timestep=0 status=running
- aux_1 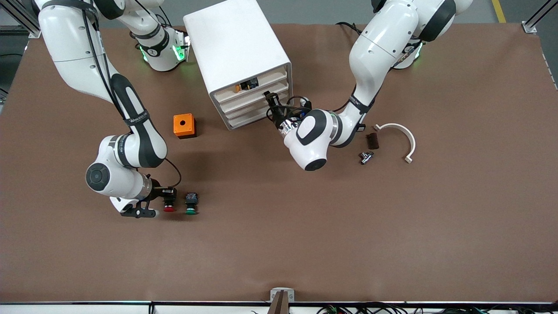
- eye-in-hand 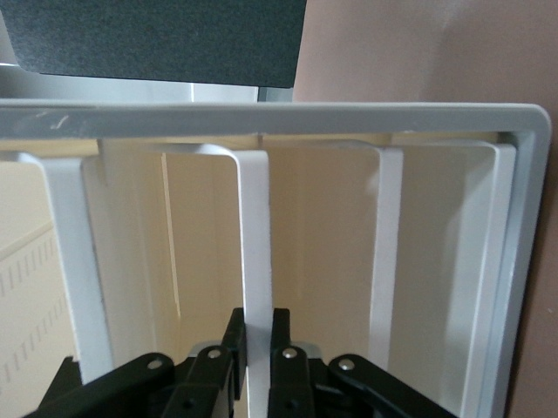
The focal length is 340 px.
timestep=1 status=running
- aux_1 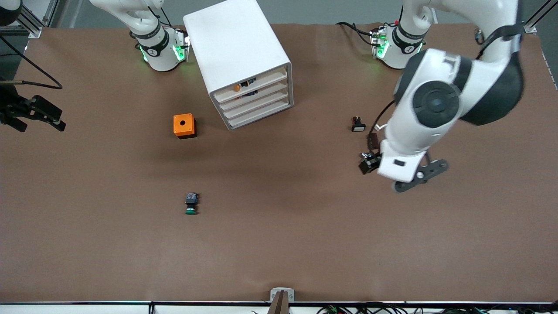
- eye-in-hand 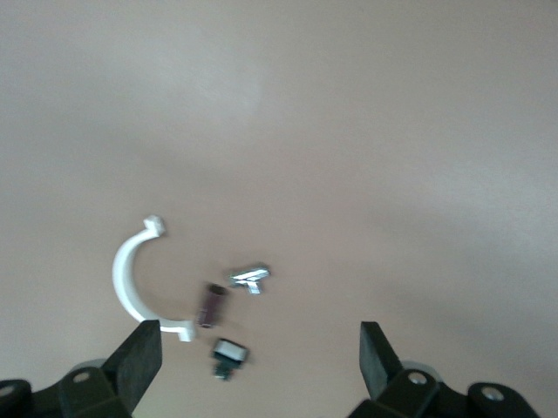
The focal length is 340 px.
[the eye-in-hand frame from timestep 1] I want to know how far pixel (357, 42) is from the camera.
0.431 m
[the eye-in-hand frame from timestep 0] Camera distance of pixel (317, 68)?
0.488 m
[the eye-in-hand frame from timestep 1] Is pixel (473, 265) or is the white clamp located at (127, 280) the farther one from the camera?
the white clamp located at (127, 280)
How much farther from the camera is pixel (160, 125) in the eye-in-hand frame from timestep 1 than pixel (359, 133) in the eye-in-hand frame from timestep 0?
0.344 m
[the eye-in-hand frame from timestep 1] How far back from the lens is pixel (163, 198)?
0.507 m
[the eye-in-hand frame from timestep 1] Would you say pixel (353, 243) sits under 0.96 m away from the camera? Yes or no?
yes
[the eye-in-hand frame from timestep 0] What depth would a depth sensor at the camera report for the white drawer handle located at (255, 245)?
0.136 m
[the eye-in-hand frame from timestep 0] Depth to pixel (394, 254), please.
0.165 m
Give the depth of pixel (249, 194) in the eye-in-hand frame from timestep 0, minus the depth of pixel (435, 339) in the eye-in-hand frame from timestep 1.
-0.356 m
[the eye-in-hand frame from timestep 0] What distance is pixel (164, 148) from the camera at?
0.136 m
